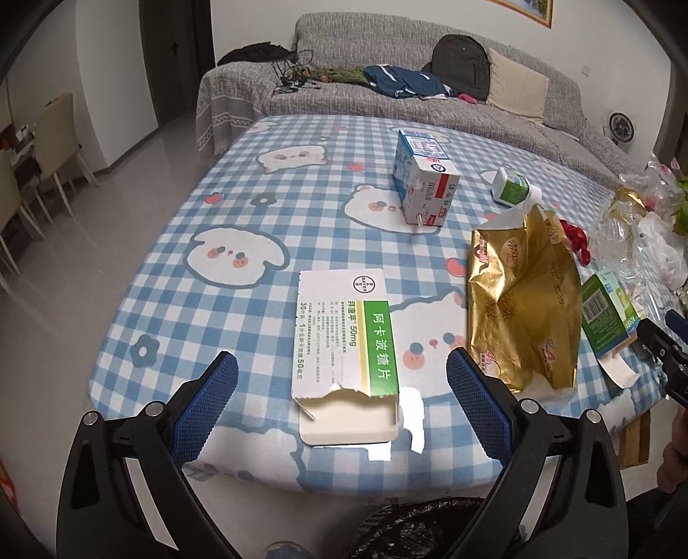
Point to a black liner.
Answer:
[413, 529]

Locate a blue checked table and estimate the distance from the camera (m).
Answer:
[241, 207], 0.276 m

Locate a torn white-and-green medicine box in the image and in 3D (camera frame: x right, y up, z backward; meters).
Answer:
(344, 340), at (0.002, -0.035, -0.157)

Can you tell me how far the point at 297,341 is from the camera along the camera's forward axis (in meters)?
0.157

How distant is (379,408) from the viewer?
0.152 metres

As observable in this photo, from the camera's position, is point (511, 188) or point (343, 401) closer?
point (343, 401)

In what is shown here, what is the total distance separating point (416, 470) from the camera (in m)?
0.127

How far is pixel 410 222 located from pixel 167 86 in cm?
324.6

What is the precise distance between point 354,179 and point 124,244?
1.255 metres

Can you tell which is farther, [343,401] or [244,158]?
[244,158]

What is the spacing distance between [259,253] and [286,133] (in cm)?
30.6

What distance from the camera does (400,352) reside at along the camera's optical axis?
0.580 feet

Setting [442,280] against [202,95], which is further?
[202,95]

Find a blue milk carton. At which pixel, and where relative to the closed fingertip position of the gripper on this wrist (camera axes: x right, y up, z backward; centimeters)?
[424, 181], offset (7.5, 12.6, -8.9)

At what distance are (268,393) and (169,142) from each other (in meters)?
2.618

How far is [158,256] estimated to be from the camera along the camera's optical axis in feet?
0.747

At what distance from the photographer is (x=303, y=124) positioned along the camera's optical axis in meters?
0.451

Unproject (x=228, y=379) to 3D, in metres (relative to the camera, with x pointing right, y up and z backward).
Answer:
(-0.047, -0.040, -0.098)

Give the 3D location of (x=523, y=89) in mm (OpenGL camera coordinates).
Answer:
(1030, 1094, -926)

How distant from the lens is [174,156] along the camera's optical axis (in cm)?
155.9

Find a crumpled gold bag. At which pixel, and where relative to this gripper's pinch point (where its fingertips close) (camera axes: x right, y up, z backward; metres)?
(527, 301), offset (0.138, 0.020, -0.031)

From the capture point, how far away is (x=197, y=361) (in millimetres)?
166
